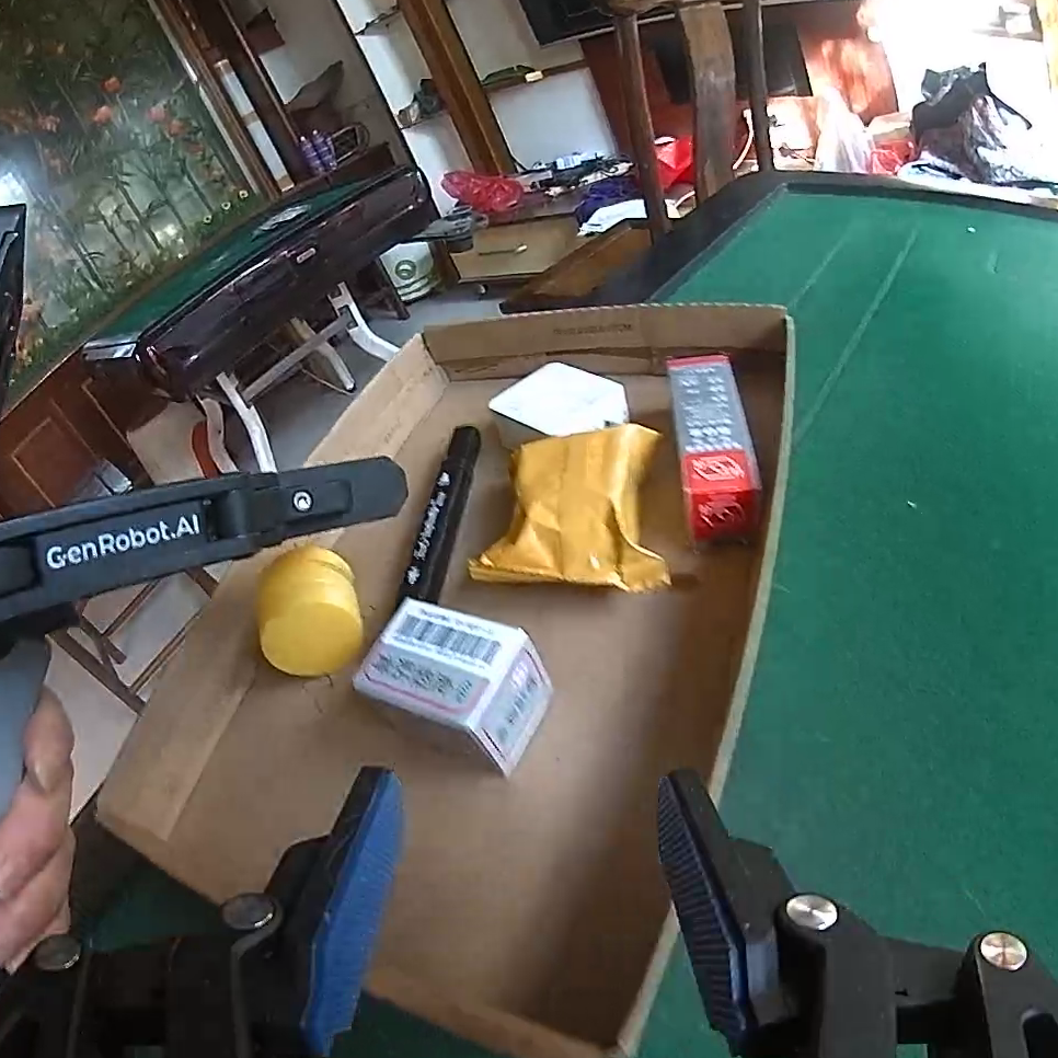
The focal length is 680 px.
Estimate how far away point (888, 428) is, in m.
0.26
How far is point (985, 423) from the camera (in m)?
0.24
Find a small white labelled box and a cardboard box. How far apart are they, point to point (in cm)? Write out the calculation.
Small white labelled box: pixel (466, 678), depth ≈ 19.1 cm
Cardboard box: pixel (526, 926), depth ≈ 17.7 cm
Gap across the image ≈ 7.2 cm
Depth gap = 19.1 - 17.7 = 1.4 cm
Straight-line distance = sqrt(gap across the image^2 + depth gap^2) = sqrt(7.2^2 + 1.4^2) = 7.3 cm
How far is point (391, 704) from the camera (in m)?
0.20
